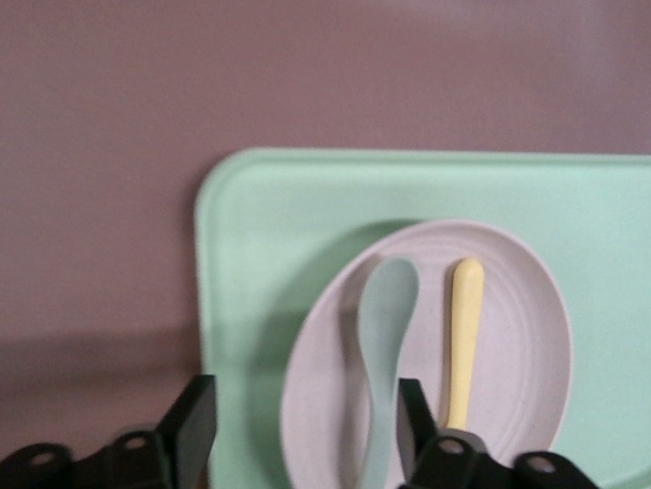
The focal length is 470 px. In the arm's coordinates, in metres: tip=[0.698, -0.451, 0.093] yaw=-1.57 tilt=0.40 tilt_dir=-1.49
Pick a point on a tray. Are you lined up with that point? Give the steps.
Tray: pixel (284, 215)
Where the gripper would land: (251, 352)
Error right in the picture ~ 0.019 m
Error up in the picture ~ 0.070 m
Picture right, in the arm's axes = (cos(yaw), sin(yaw)) = (cos(-1.57), sin(-1.57)) = (0.001, -1.000)
Picture up, in the arm's axes = (-sin(yaw), cos(yaw)) = (1.000, 0.001)
Move = error right * picture right + error up * picture up = 0.019 * (0.001, -1.000) + 0.070 * (1.000, 0.001) = (0.070, -0.019) m
Target = tip + move = (0.698, -0.451) + (0.070, -0.019) = (0.768, -0.470) m
Distance to move = sqrt(0.070**2 + (-0.019)**2) = 0.073 m
Lined up (within 0.02 m)? 0.073 >= 0.02, so no
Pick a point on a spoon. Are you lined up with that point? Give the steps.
Spoon: pixel (389, 297)
Where the gripper would land: (251, 352)
Error right in the picture ~ 0.070 m
Error up in the picture ~ 0.026 m
Picture right, in the arm's axes = (cos(yaw), sin(yaw)) = (cos(-1.57), sin(-1.57)) = (0.001, -1.000)
Picture up, in the arm's axes = (-sin(yaw), cos(yaw)) = (1.000, 0.001)
Move = error right * picture right + error up * picture up = 0.070 * (0.001, -1.000) + 0.026 * (1.000, 0.001) = (0.026, -0.070) m
Target = tip + move = (0.698, -0.451) + (0.026, -0.070) = (0.724, -0.521) m
Distance to move = sqrt(0.026**2 + (-0.070)**2) = 0.075 m
Lined up (within 0.02 m)? 0.075 >= 0.02, so no
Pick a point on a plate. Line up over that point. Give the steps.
Plate: pixel (521, 378)
Where the gripper would land: (251, 352)
Error right in the picture ~ 0.177 m
Error up in the picture ~ -0.040 m
Picture right, in the arm's axes = (cos(yaw), sin(yaw)) = (cos(-1.57), sin(-1.57)) = (0.001, -1.000)
Picture up, in the arm's axes = (-sin(yaw), cos(yaw)) = (1.000, 0.001)
Move = error right * picture right + error up * picture up = 0.177 * (0.001, -1.000) + (-0.040) * (1.000, 0.001) = (-0.040, -0.177) m
Target = tip + move = (0.698, -0.451) + (-0.040, -0.177) = (0.658, -0.628) m
Distance to move = sqrt((-0.040)**2 + (-0.177)**2) = 0.181 m
Lined up already (within 0.02 m)? 0.181 >= 0.02, so no
